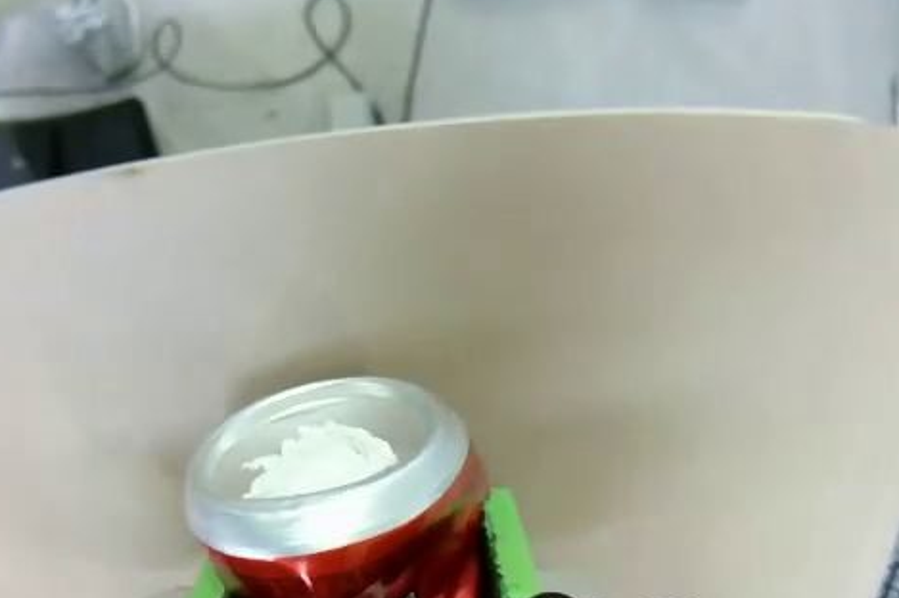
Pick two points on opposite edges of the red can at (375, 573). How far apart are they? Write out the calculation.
Physical size ≈ 4.5 cm
Opposite edges: (223, 573), (478, 573)
Apparent size = 478 - 223 = 255 px
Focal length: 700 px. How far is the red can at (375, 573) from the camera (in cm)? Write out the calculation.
Distance from the camera = focal length × physical size / apparent size = 700 × 4.5 / 255 = 12.4 cm
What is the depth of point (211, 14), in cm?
77.0
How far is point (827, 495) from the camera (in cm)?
15.0
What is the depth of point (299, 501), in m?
0.108
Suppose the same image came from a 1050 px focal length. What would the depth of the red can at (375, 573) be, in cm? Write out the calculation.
Distance from the camera = focal length × physical size / apparent size = 1050 × 4.5 / 255 = 18.5 cm
